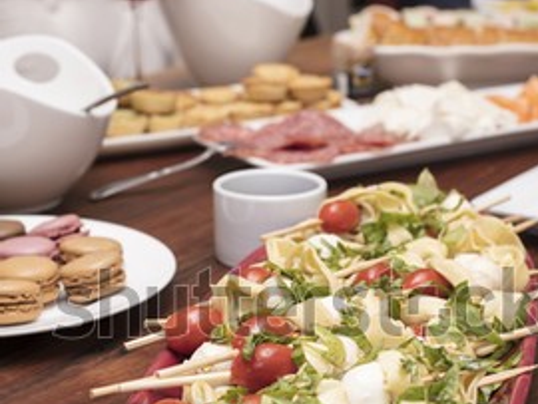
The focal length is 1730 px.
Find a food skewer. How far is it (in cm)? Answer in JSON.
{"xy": [160, 383], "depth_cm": 99.7}
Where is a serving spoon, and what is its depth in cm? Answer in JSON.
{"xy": [154, 176], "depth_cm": 151.6}
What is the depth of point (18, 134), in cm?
137.1
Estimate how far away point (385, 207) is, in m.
1.26
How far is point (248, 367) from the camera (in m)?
1.00
